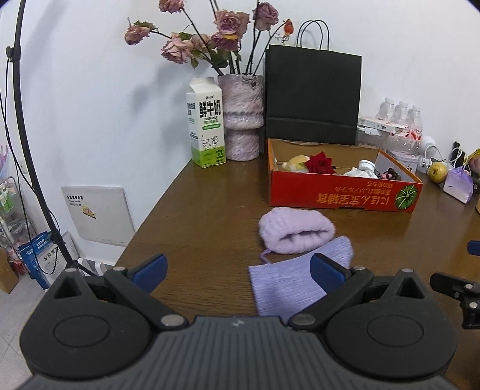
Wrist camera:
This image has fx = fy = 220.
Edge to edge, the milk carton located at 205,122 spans 9.1 centimetres.
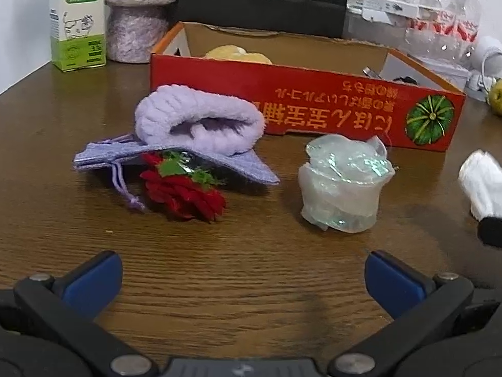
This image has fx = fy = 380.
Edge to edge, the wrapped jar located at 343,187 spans 5.5 centimetres.
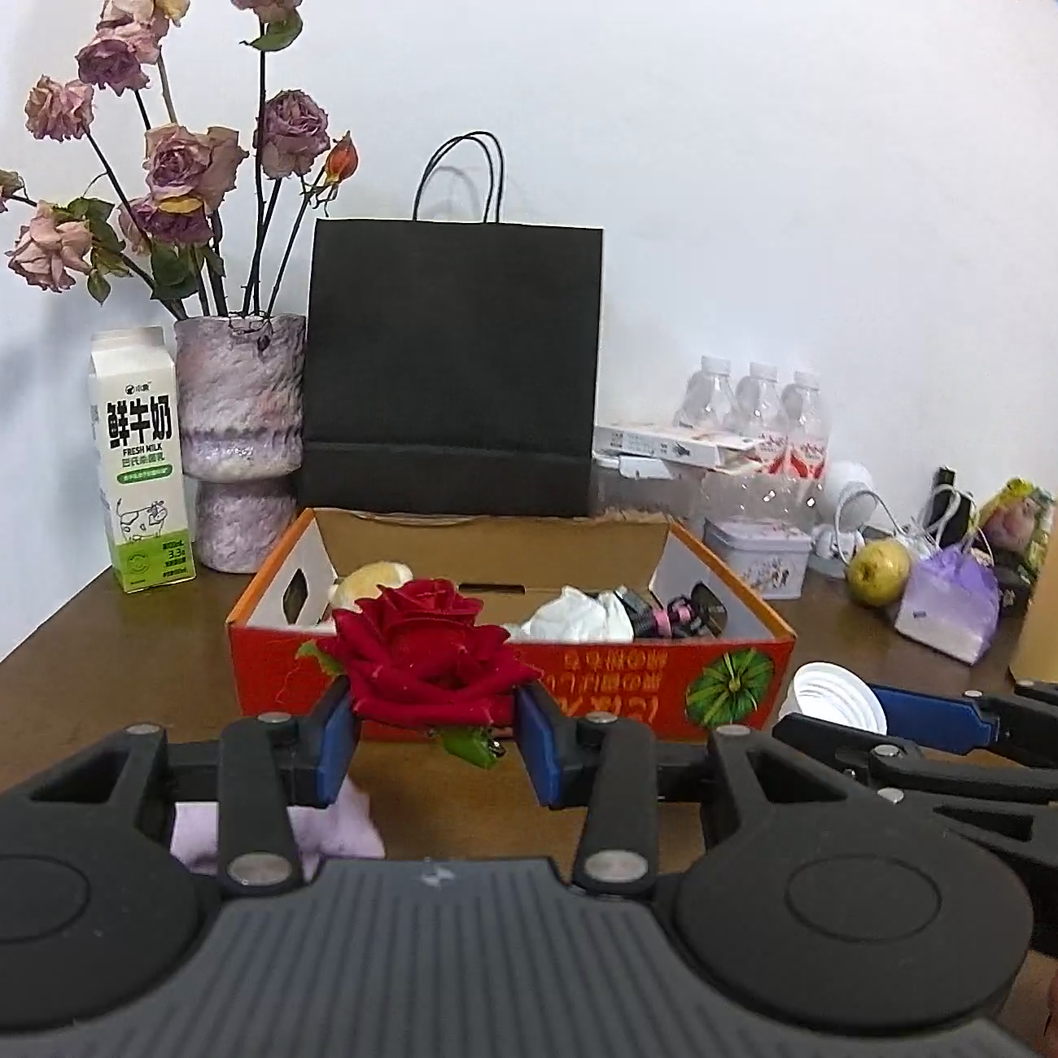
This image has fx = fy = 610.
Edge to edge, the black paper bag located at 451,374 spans 25.2 centimetres.
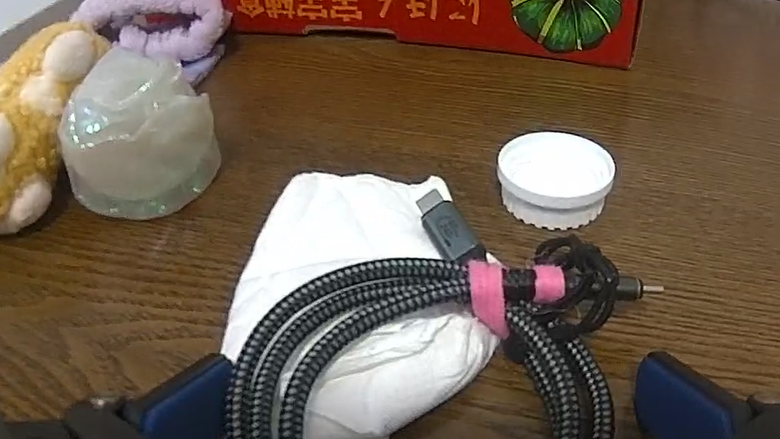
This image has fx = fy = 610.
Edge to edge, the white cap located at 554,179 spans 4.0 centimetres.
